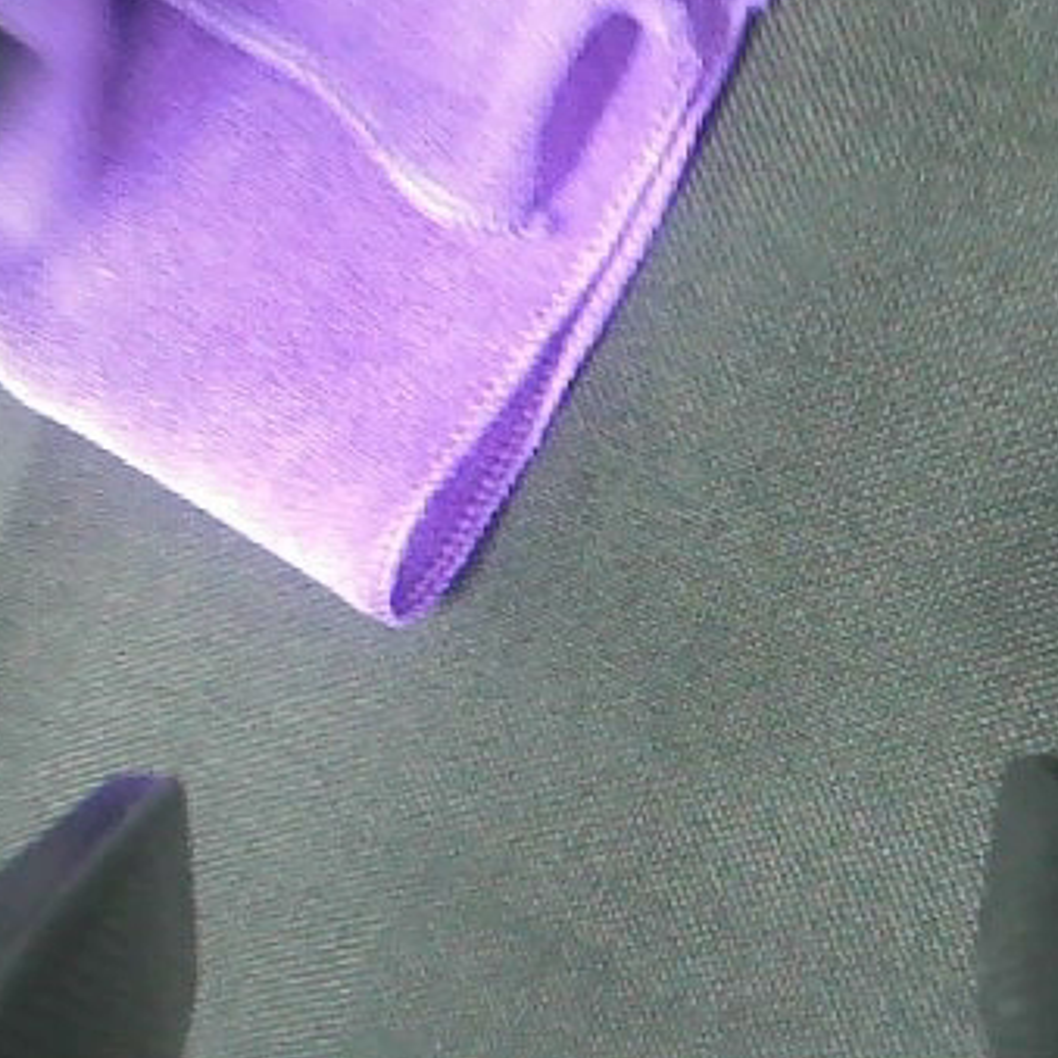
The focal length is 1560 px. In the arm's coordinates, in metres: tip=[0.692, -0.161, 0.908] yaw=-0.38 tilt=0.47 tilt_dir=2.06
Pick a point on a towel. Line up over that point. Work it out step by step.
Towel: at (298, 232)
Spot straight below the gripper: (903, 590)
Gap right in the image ~ -0.117 m
Gap up in the image ~ 0.065 m
Image right, in the arm's axes = (cos(yaw), sin(yaw)) = (cos(-0.38), sin(-0.38)) = (0.929, -0.371)
Image up, in the arm's axes = (-sin(yaw), cos(yaw)) = (0.371, 0.929)
Move = gap right * image right + gap up * image up = -0.117 * (0.929, -0.371) + 0.065 * (0.371, 0.929) = (-0.085, 0.104) m
Goal = tip + move = (0.692, -0.161) + (-0.085, 0.104) = (0.607, -0.057) m
Distance to move = sqrt((-0.085)**2 + 0.104**2) = 0.134 m
Lined up already (within 0.02 m)? 0.134 >= 0.02, so no
